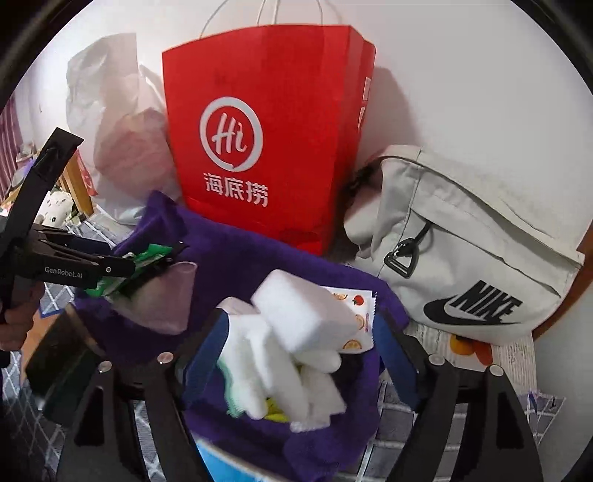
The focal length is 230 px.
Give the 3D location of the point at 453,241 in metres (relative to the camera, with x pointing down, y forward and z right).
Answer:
(-0.010, 0.180, 0.142)

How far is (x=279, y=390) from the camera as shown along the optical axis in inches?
5.18

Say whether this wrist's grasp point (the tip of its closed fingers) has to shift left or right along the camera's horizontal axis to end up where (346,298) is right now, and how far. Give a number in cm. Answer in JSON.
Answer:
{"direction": "right", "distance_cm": 4.1}

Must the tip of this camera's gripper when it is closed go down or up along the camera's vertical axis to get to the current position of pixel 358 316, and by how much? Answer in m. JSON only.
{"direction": "down", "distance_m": 0.022}

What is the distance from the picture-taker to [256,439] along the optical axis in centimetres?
14.1

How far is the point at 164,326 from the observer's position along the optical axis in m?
0.195

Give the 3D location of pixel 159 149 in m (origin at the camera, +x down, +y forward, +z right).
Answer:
(-0.160, 0.277, -0.221)

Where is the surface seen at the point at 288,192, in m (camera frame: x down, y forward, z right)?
(-0.061, 0.227, -0.013)

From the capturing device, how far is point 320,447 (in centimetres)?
12.7

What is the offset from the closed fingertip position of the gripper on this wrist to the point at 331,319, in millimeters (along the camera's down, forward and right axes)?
(4, 4, 17)

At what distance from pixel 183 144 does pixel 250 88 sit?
0.127 m

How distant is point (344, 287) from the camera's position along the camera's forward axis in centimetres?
24.3

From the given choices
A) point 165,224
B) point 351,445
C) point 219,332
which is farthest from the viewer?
point 165,224

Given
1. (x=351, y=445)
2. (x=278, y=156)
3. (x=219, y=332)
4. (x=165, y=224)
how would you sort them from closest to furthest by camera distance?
1. (x=219, y=332)
2. (x=351, y=445)
3. (x=278, y=156)
4. (x=165, y=224)

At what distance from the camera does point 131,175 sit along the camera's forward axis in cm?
25.0

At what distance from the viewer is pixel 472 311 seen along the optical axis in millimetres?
190

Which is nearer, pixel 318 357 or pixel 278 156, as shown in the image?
pixel 318 357

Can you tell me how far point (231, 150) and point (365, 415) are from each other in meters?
0.281

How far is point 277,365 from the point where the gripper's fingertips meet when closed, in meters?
0.040

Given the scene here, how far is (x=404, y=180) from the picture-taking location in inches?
7.53

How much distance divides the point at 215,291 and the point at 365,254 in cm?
18.0

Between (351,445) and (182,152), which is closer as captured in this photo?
(351,445)

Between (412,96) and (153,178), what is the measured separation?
0.378 meters

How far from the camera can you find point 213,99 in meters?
0.183

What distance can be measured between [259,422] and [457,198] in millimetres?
263

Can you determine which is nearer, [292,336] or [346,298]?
[292,336]

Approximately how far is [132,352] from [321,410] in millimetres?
183
